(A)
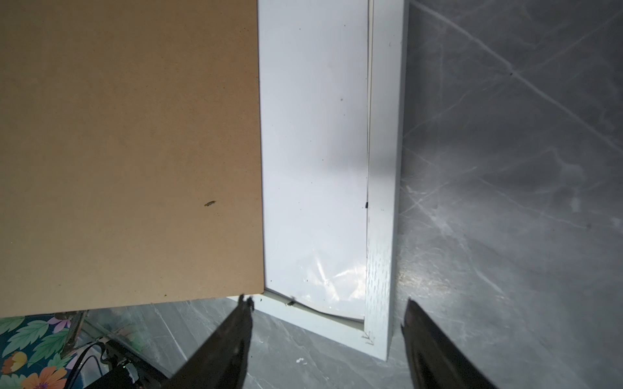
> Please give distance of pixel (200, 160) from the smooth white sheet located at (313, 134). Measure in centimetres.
roughly 10.2 centimeters
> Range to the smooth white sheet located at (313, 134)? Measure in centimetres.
I'd say 18.8 centimeters.
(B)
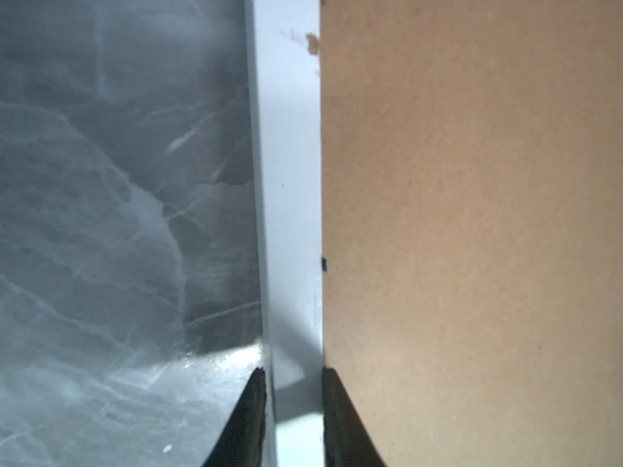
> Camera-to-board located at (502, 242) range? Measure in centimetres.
I'd say 11.3 centimeters.
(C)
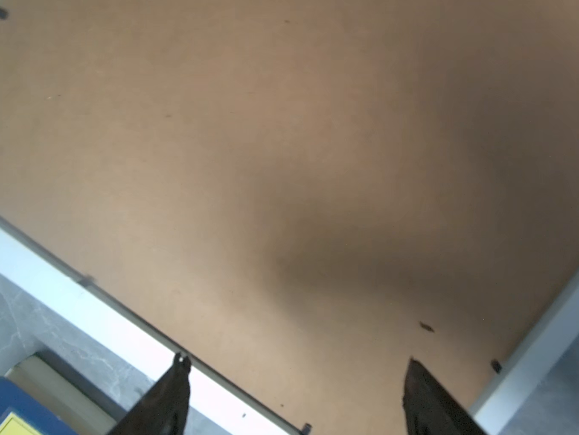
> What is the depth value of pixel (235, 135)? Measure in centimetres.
It's 14.0 centimeters away.
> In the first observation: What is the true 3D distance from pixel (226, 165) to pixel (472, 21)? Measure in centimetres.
Around 20.8 centimeters, point to point.
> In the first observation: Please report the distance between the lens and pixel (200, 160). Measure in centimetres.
It's 19.1 centimeters away.
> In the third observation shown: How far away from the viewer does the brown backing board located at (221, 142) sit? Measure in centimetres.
About 14.0 centimeters from the camera.
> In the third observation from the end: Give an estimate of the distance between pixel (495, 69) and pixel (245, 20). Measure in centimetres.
They're about 19.9 centimeters apart.
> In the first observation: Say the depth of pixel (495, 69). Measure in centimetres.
Around 13.5 centimeters.
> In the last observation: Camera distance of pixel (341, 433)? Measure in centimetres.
Around 16.2 centimeters.
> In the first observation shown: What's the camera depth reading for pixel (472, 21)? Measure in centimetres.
Its depth is about 13.6 centimeters.
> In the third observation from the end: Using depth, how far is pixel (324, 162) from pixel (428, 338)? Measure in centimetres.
It comes to 13.7 centimeters.
